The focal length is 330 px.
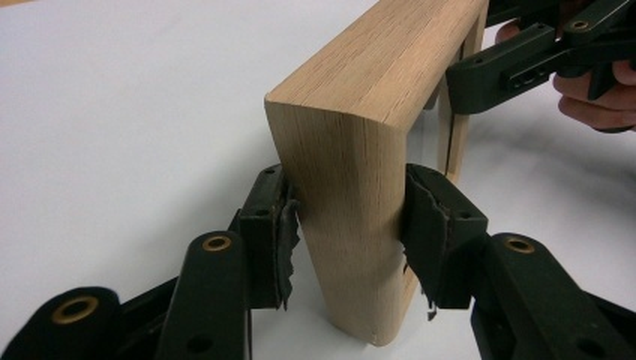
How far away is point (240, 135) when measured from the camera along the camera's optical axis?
0.213 metres

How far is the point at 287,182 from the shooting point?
86mm

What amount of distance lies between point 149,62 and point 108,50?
3.1 centimetres

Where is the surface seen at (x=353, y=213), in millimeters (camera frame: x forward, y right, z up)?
(80, 9, -8)

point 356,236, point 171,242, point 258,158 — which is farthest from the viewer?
point 258,158

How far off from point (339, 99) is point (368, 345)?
5.15 inches

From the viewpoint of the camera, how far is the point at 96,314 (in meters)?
0.055

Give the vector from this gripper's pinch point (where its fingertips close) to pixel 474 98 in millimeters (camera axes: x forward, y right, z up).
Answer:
(32, 60, 38)

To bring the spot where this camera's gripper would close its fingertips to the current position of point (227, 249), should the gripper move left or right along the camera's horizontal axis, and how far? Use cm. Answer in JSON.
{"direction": "left", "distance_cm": 2.9}

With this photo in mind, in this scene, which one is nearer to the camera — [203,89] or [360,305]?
[360,305]

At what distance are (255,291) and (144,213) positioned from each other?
12.1 cm

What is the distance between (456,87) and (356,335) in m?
0.121

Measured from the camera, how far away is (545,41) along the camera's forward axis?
138 millimetres

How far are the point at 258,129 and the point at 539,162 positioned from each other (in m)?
0.216

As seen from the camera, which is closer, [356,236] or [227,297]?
[227,297]

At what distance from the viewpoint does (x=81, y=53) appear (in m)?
0.231

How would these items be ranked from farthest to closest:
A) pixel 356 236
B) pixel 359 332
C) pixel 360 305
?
pixel 359 332
pixel 360 305
pixel 356 236

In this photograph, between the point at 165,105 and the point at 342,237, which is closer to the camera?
the point at 342,237

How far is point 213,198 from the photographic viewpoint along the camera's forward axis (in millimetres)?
183

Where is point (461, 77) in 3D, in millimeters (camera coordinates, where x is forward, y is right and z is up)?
(138, 61, 44)

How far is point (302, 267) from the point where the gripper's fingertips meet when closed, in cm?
7.4

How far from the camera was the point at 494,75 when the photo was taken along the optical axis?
140 mm

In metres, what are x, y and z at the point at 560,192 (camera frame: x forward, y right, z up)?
(0.237, 0.178, -0.009)

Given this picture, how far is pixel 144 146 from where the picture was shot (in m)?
0.195

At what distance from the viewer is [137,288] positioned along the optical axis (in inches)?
5.87

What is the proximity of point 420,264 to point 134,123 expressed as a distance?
19.5 cm

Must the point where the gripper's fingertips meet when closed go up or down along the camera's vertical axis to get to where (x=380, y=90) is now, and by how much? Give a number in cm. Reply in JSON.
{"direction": "up", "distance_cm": 2.0}
